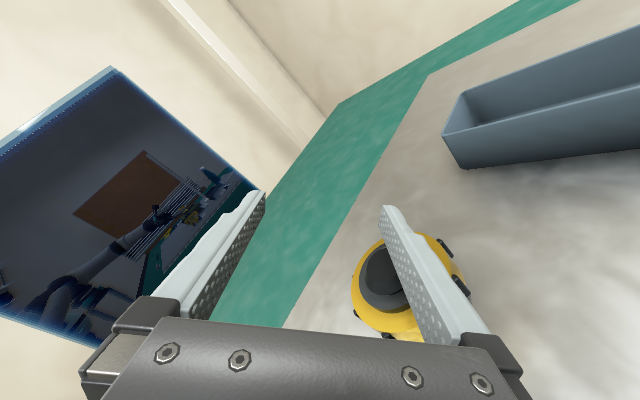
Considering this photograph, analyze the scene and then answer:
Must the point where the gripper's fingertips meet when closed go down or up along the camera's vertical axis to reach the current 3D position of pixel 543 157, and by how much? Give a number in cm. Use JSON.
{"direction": "up", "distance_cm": 4.4}

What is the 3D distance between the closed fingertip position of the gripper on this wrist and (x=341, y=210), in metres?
0.249

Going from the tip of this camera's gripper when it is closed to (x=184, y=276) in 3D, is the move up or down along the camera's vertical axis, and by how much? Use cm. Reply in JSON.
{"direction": "down", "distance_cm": 2.1}

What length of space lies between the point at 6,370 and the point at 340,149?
6.068 feet

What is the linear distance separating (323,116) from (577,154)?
6.968ft

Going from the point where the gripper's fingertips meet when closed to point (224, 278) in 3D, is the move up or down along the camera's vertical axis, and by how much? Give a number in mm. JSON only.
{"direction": "down", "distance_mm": 26}

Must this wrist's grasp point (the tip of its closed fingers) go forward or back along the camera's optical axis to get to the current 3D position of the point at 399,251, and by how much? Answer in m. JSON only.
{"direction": "back", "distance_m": 0.044}

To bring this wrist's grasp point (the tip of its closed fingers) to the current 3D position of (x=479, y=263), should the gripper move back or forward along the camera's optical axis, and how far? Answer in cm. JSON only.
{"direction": "forward", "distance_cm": 2.9}

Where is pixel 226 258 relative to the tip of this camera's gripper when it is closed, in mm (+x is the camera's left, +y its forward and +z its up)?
(41, -70, -18)

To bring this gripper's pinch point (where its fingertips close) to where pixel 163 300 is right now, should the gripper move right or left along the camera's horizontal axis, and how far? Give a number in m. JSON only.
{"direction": "left", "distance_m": 0.048}

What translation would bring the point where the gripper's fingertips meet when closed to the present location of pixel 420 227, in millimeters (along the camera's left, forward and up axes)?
(-108, 94, -24)

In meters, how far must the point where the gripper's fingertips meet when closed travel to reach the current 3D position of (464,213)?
0.157

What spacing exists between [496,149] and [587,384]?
0.183m

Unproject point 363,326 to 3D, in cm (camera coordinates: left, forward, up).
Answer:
(-4.2, 23.1, -12.2)

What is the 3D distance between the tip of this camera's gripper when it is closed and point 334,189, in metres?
0.319

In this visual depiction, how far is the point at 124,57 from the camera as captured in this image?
54.75 inches

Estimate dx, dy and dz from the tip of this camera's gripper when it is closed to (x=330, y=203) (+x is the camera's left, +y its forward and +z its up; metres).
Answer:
(-0.018, 0.290, -0.001)

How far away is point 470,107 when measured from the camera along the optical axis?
0.289 meters

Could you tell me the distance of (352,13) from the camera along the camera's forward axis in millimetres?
1358

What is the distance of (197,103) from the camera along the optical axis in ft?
5.252
